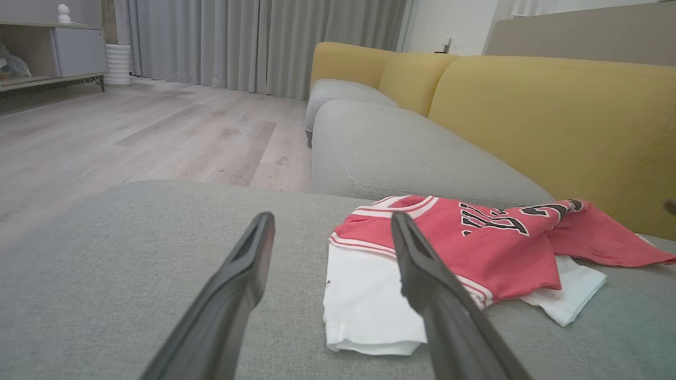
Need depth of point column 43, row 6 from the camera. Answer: 202.0 centimetres
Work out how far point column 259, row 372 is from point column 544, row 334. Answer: 22.8 centimetres
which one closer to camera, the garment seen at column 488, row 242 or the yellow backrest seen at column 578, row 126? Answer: the garment
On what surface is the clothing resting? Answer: The clothing is resting on a grey upholstered sofa seat.
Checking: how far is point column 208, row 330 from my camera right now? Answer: 6.0 centimetres
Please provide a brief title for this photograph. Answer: Red and White Garment on a Sofa
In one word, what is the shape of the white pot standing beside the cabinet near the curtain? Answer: Cylindrical
